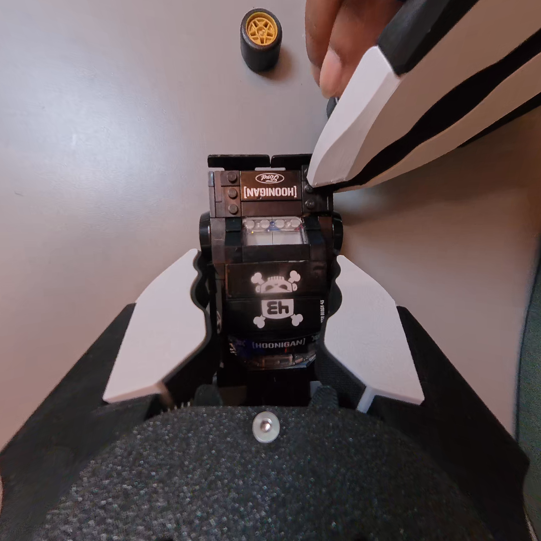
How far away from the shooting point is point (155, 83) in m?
0.136

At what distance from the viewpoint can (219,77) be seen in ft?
0.460

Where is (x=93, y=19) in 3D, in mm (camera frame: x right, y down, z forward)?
(-102, -145, 131)

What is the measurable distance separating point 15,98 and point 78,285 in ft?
0.362

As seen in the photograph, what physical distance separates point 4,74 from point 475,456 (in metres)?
0.257

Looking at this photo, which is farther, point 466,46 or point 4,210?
point 4,210

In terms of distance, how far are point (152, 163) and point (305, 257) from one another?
11.0 centimetres

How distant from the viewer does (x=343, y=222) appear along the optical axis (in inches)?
6.00

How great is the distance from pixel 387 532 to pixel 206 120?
18.0cm

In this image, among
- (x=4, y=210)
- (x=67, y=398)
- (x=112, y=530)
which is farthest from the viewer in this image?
(x=4, y=210)

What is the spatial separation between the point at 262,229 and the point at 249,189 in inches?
0.88

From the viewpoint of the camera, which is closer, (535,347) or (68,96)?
(68,96)

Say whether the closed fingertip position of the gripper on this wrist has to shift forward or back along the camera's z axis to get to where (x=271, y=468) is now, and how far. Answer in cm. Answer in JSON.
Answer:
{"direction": "back", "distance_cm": 10.0}

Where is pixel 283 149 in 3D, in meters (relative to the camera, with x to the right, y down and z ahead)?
(0.009, -0.078, 0.146)

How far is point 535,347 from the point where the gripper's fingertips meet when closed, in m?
0.210

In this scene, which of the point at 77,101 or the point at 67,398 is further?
the point at 77,101

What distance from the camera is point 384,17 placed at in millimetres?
70

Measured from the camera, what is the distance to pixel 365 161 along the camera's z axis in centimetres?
9.2

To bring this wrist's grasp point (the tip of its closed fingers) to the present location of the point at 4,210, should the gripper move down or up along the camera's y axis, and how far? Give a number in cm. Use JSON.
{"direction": "up", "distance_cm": 2.5}

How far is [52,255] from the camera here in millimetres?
133

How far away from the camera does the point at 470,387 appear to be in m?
0.062

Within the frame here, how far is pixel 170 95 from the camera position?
138 mm

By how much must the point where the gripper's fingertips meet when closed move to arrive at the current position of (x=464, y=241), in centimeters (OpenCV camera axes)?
(14.0, -1.1, 1.9)

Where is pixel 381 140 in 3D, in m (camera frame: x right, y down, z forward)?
(0.041, -0.048, 0.083)

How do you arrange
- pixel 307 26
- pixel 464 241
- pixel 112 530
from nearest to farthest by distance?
pixel 112 530 < pixel 307 26 < pixel 464 241

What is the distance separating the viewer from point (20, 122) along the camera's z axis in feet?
0.423

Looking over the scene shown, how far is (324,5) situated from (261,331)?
126mm
